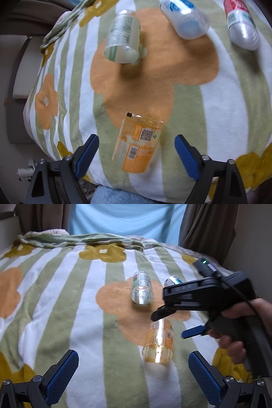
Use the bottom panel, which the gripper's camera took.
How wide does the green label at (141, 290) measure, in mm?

64 millimeters.

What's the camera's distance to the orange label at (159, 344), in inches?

9 inches.

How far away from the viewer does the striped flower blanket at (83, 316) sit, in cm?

33 centimeters.

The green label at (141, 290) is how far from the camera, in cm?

38 centimeters.

